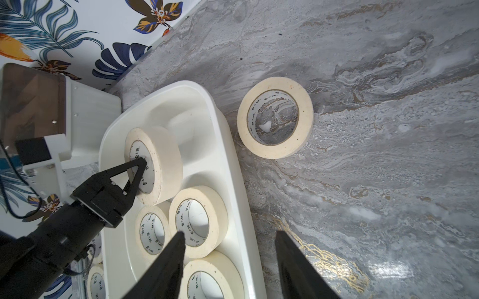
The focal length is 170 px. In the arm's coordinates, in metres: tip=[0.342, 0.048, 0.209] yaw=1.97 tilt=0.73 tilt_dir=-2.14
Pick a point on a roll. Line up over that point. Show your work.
Roll: pixel (275, 120)
Spot straight below the gripper: (288, 194)
Error right in the picture ≈ -0.019 m
Error up in the picture ≈ 0.115 m
Picture right, in the arm's axes = (cos(yaw), sin(yaw)) = (cos(1.97), sin(1.97)) = (-0.389, 0.921)
Picture up, in the arm's axes = (-sin(yaw), cos(yaw)) = (-0.921, -0.389)
Move = error right × picture right + error up × picture up = -0.019 × (-0.389, 0.921) + 0.115 × (-0.921, -0.389) = (-0.099, -0.062) m
New position = tip + move = (0.342, 0.048) + (-0.099, -0.062) = (0.243, -0.014) m
Length of the move = √((-0.099)² + (-0.062)²) = 0.117 m
Lined up to begin with (within 0.02 m)? 0.117 ≥ 0.02, so no
